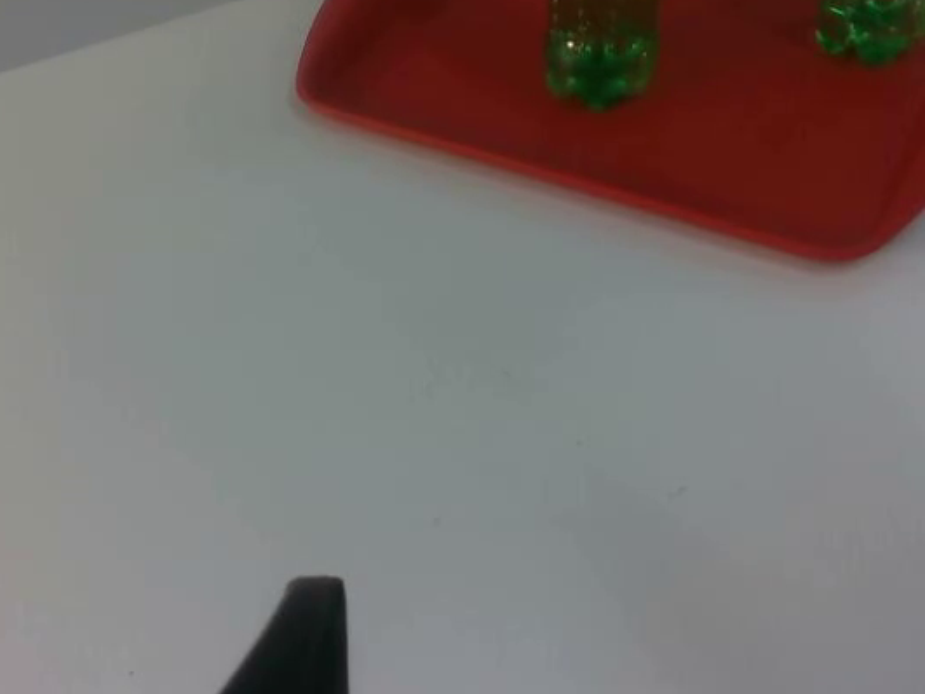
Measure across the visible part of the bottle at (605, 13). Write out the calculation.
Real size ≈ 5.7 cm
Edge pixels: (551, 13), (657, 13)
Size in pixels = 657 − 551 = 106 px
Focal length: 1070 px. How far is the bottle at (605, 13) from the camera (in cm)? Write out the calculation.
Distance from the camera = focal length × real size / size in pixels = 1070 × 5.7 / 106 = 57.5 cm
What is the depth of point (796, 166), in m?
0.571
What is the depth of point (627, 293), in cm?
52.9
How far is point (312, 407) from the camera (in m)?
0.506
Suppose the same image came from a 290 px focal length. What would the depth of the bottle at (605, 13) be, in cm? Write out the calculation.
Distance from the camera = focal length × real size / size in pixels = 290 × 5.7 / 106 = 15.6 cm
